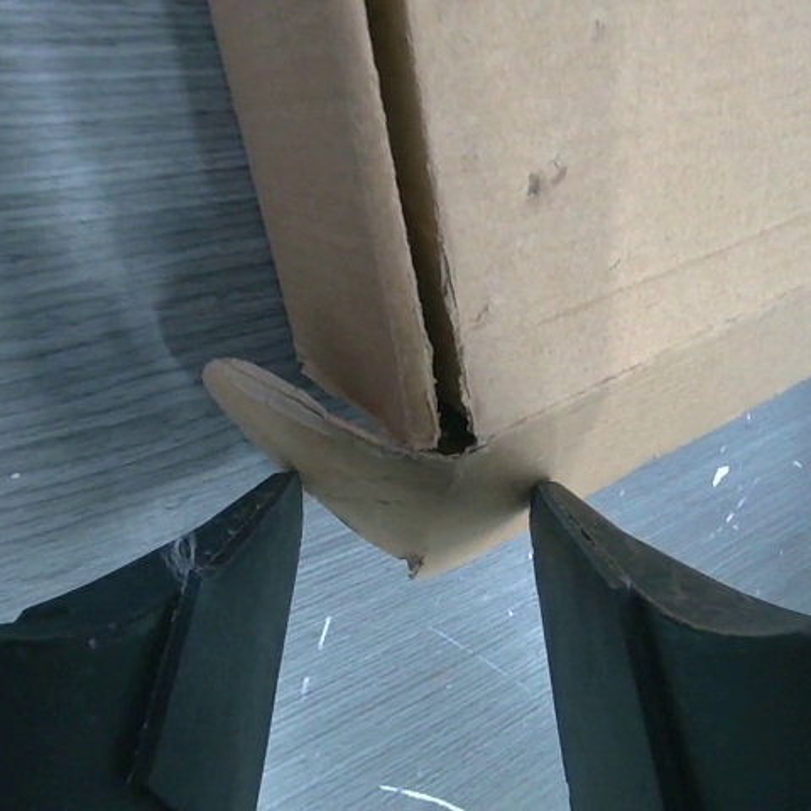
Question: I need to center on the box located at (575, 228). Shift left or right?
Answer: Right.

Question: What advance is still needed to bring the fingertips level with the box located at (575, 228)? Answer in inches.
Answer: 0.5 in.

